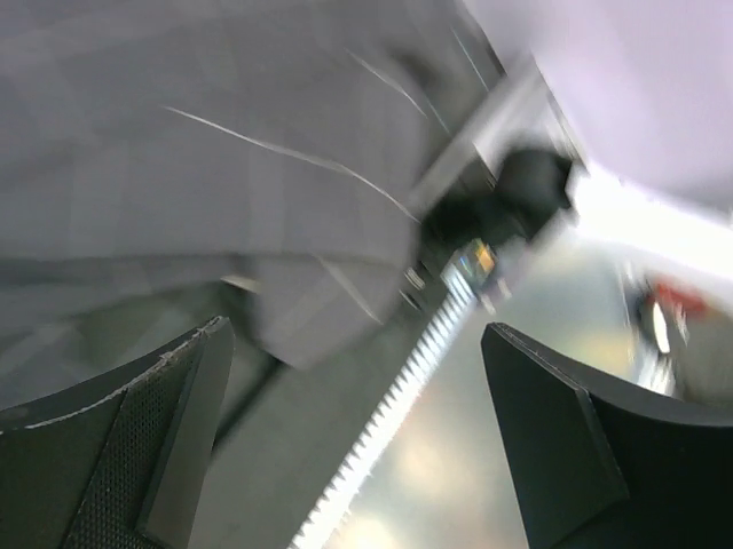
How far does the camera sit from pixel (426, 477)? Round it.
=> roughly 18 inches
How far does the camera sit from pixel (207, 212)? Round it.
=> roughly 11 inches
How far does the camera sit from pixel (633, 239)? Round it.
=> roughly 14 inches
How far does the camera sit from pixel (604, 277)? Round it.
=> roughly 28 inches
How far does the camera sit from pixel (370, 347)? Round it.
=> roughly 17 inches
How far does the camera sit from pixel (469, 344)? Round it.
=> roughly 20 inches
